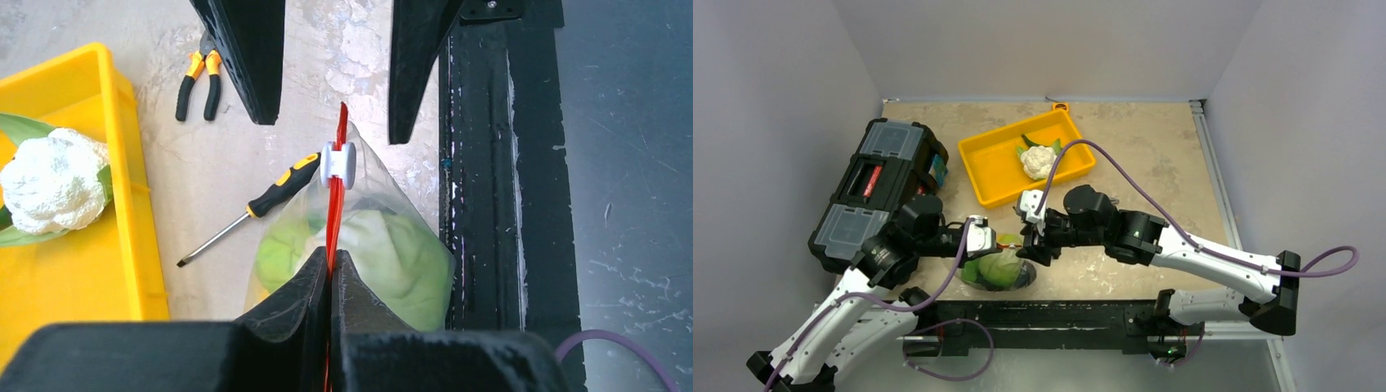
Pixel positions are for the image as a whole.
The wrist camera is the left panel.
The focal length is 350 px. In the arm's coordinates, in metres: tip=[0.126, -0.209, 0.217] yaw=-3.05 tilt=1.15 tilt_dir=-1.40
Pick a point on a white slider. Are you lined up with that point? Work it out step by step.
White slider: at (337, 163)
Going straight down, the gripper lands at: (379, 285)
Gap right in the picture ≈ 0.010 m, ignoring height (the point only appears left of the landing spot because of the viewpoint)
Gap up in the picture ≈ 0.024 m
Picture right, in the arm's axes = (cos(yaw), sin(yaw)) = (cos(-3.05), sin(-3.05)) = (-0.996, -0.091)
Picture up, in the arm's axes = (-sin(yaw), cos(yaw)) = (0.091, -0.996)
Move = gap right · picture right + gap up · picture up = 0.010 · (-0.996, -0.091) + 0.024 · (0.091, -0.996) = (-0.008, -0.025) m
Goal = tip + move = (0.126, -0.209) + (-0.008, -0.025) = (0.118, -0.234) m
Length of the move = √((-0.008)² + (-0.025)²) = 0.026 m
Lined up (within 0.02 m)? 0.026 ≥ 0.02, so no
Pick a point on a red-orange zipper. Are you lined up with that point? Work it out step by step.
Red-orange zipper: at (334, 212)
Going straight down, the gripper lands at: (379, 285)
Gap right in the picture ≈ 0.008 m, ignoring height (the point only appears left of the landing spot because of the viewpoint)
Gap up in the picture ≈ 0.009 m
Picture right, in the arm's axes = (cos(yaw), sin(yaw)) = (cos(-3.05), sin(-3.05)) = (-0.996, -0.091)
Picture up, in the arm's axes = (-sin(yaw), cos(yaw)) = (0.091, -0.996)
Move = gap right · picture right + gap up · picture up = 0.008 · (-0.996, -0.091) + 0.009 · (0.091, -0.996) = (-0.007, -0.010) m
Goal = tip + move = (0.126, -0.209) + (-0.007, -0.010) = (0.119, -0.219) m
Length of the move = √((-0.007)² + (-0.010)²) = 0.012 m
Lined up (within 0.02 m)? 0.012 < 0.02, so yes
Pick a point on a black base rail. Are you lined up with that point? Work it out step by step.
Black base rail: at (498, 204)
Going straight down, the gripper lands at: (379, 285)
Gap right in the picture ≈ 0.121 m
Gap up in the picture ≈ 0.077 m
Picture right, in the arm's axes = (cos(yaw), sin(yaw)) = (cos(-3.05), sin(-3.05)) = (-0.996, -0.091)
Picture up, in the arm's axes = (-sin(yaw), cos(yaw)) = (0.091, -0.996)
Move = gap right · picture right + gap up · picture up = 0.121 · (-0.996, -0.091) + 0.077 · (0.091, -0.996) = (-0.114, -0.088) m
Goal = tip + move = (0.126, -0.209) + (-0.114, -0.088) = (0.012, -0.297) m
Length of the move = √((-0.114)² + (-0.088)²) = 0.144 m
Lined up (within 0.02 m)? 0.144 ≥ 0.02, so no
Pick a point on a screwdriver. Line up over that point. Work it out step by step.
Screwdriver: at (251, 212)
Going straight down, the gripper lands at: (379, 285)
Gap right in the picture ≈ -0.133 m
Gap up in the picture ≈ 0.076 m
Picture right, in the arm's axes = (cos(yaw), sin(yaw)) = (cos(-3.05), sin(-3.05)) = (-0.996, -0.091)
Picture up, in the arm's axes = (-sin(yaw), cos(yaw)) = (0.091, -0.996)
Move = gap right · picture right + gap up · picture up = -0.133 · (-0.996, -0.091) + 0.076 · (0.091, -0.996) = (0.139, -0.064) m
Goal = tip + move = (0.126, -0.209) + (0.139, -0.064) = (0.265, -0.273) m
Length of the move = √(0.139² + (-0.064)²) = 0.153 m
Already lined up (within 0.02 m)? 0.153 ≥ 0.02, so no
